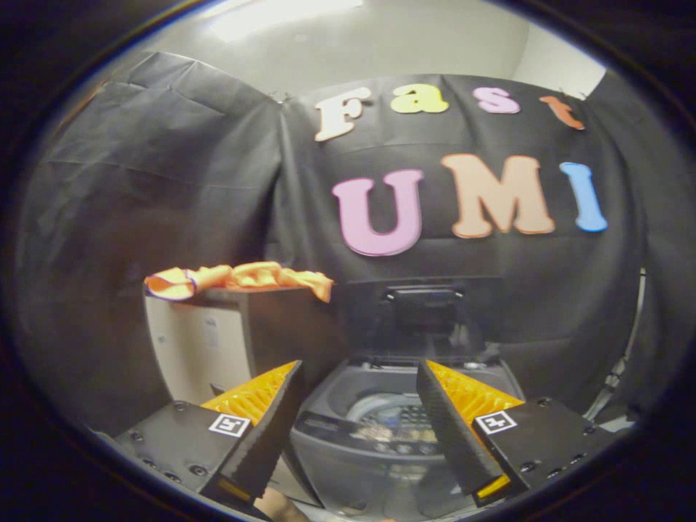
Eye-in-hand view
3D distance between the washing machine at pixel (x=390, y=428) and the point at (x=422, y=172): 73.0 cm
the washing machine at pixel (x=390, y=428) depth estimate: 26.1 cm
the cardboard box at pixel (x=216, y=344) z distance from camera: 28.5 cm
